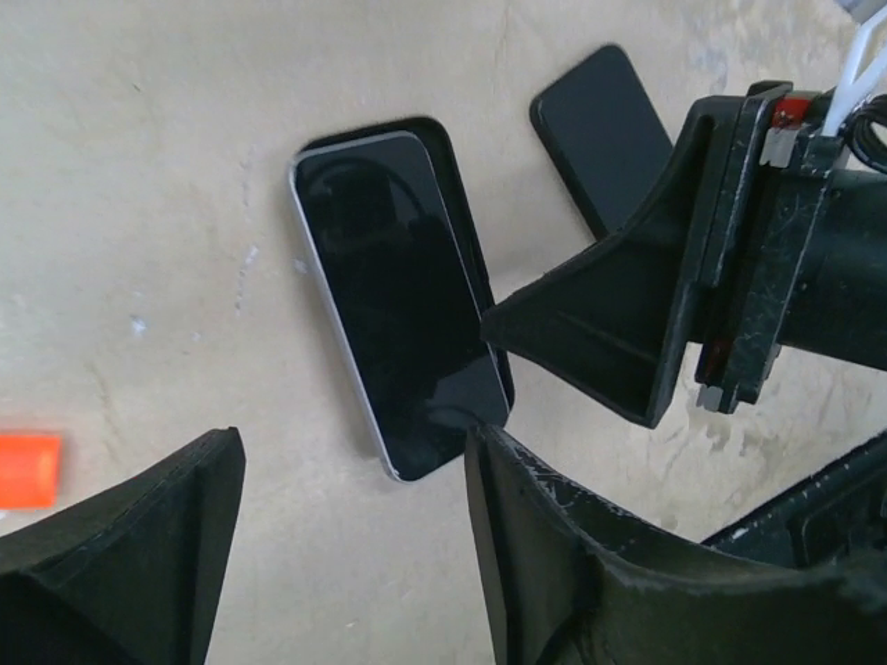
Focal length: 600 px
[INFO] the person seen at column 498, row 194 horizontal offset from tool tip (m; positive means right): Not visible
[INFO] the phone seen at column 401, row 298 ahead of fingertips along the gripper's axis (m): 0.114
